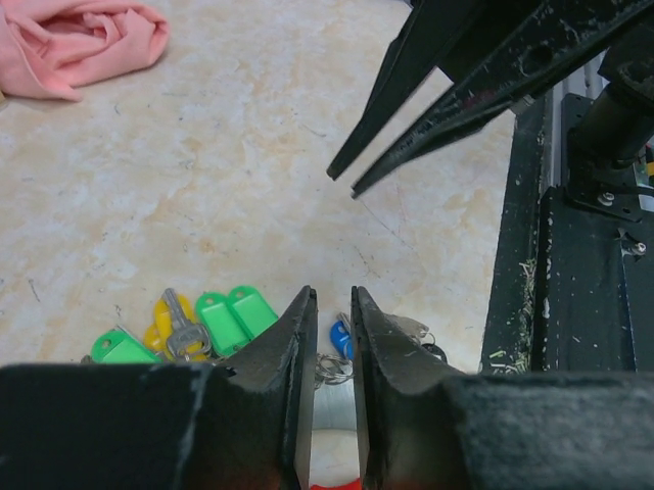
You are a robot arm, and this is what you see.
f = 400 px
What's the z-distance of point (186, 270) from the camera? 27.6 cm
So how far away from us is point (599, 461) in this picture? 2.9 cm
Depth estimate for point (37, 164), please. 31.3 cm
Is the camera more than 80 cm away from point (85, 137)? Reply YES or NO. NO
